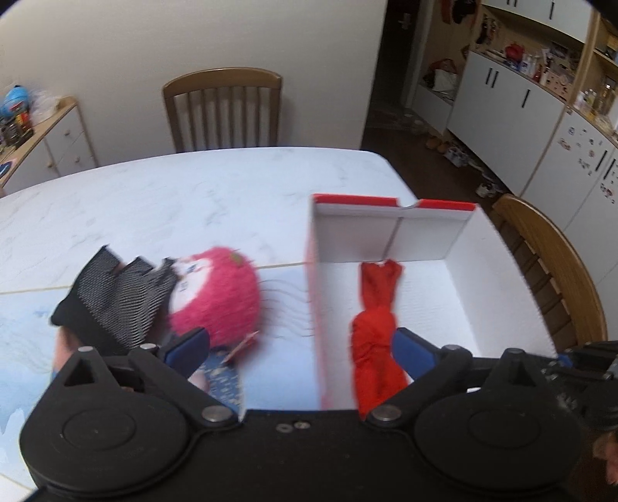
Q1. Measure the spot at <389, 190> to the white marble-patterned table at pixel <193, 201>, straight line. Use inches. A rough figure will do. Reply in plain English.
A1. From the spot at <389, 190> to the white marble-patterned table at pixel <193, 201> it is 13 inches.

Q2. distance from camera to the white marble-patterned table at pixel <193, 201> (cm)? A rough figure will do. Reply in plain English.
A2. Looking through the camera, the white marble-patterned table at pixel <193, 201> is about 44 centimeters away.

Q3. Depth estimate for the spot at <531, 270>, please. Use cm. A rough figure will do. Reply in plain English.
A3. The estimated depth of the spot at <531, 270> from the camera is 49 centimeters.

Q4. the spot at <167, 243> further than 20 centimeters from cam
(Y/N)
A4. Y

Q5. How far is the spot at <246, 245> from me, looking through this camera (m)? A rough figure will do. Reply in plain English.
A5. The estimated depth of the spot at <246, 245> from the camera is 0.39 meters.

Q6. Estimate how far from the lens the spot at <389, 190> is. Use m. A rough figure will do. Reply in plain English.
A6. The z-distance from the camera to the spot at <389, 190> is 0.49 meters.

